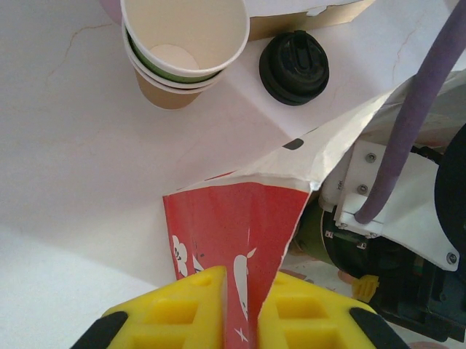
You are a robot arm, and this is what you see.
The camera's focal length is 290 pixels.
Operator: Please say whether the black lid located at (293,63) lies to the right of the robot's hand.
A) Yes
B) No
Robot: A
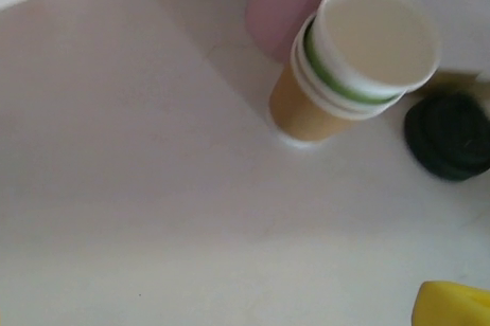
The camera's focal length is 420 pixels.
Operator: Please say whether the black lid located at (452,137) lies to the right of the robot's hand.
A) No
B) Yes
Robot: B
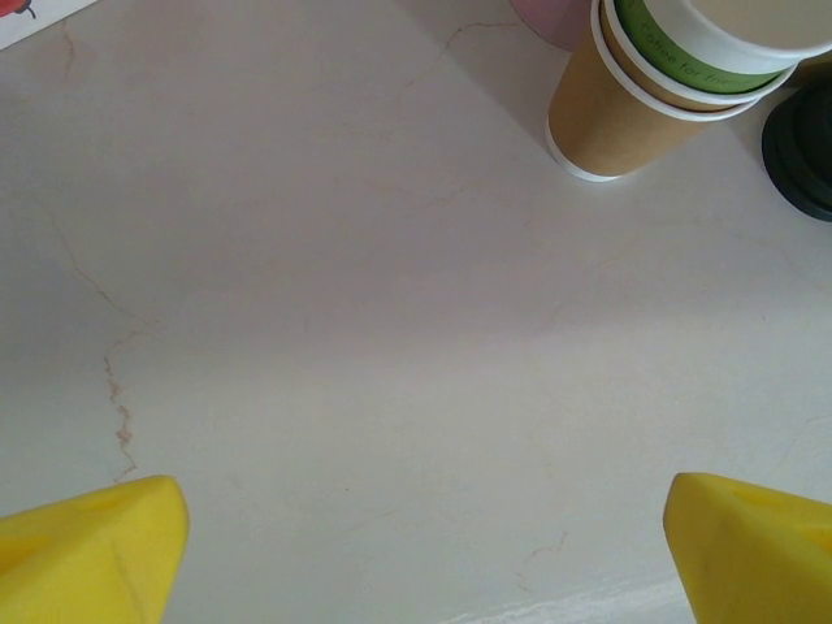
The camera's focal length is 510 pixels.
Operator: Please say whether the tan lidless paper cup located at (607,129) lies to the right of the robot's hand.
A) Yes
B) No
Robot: A
